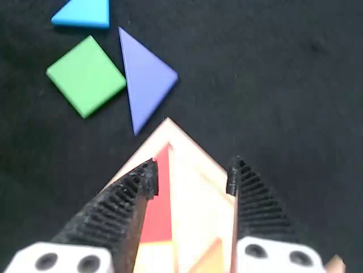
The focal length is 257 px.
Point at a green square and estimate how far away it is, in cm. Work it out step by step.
Pixel: (85, 75)
Edges: (63, 95), (110, 59)
Size in the image = √((110 - 63)² + (95 - 59)²) = 59 px
Actual size ≈ 3.8 cm
Distance from the camera = focal length · actual size / size in the image = 257 · 3.8 / 59 = 16.6 cm
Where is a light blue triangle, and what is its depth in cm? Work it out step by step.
Pixel: (85, 14)
Edges: (54, 14), (109, 14)
Size in the image = 109 - 54 = 55 px
Actual size ≈ 3.4 cm
Distance from the camera = focal length · actual size / size in the image = 257 · 3.4 / 55 = 15.9 cm
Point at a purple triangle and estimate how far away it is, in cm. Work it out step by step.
Pixel: (145, 76)
Edges: (126, 81), (176, 74)
Size in the image = √((176 - 126)² + (81 - 74)²) = 50 px
Actual size ≈ 3.5 cm
Distance from the camera = focal length · actual size / size in the image = 257 · 3.5 / 50 = 18.0 cm
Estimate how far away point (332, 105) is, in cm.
20.3
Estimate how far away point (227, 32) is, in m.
0.19
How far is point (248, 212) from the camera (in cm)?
9.3
